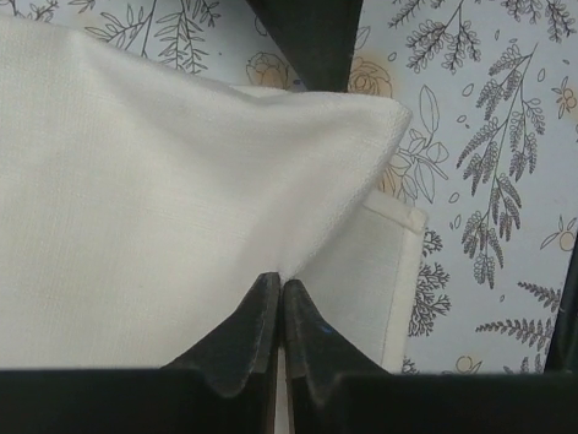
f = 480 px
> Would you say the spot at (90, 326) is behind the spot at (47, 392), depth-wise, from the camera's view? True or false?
True
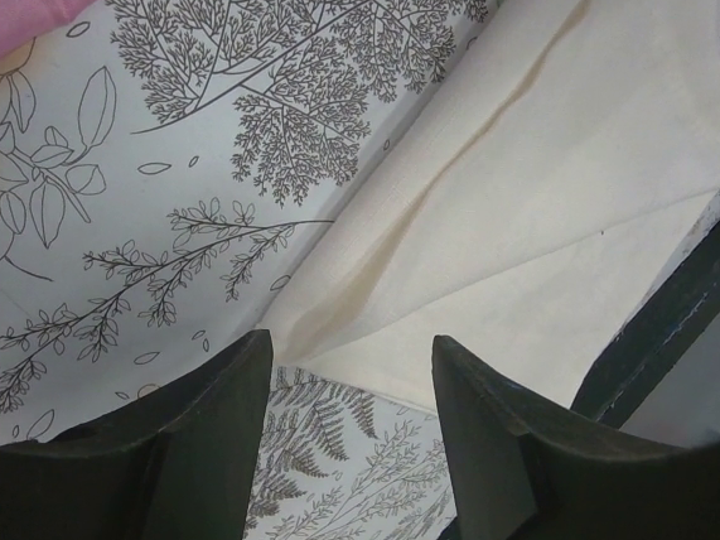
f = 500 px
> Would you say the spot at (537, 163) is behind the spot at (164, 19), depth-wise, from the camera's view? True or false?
True
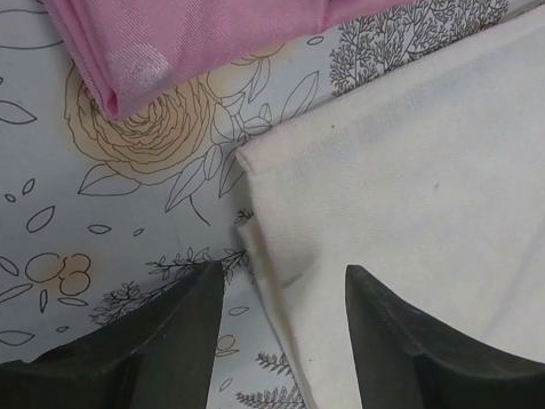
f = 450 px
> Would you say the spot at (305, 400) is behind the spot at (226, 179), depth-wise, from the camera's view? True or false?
True
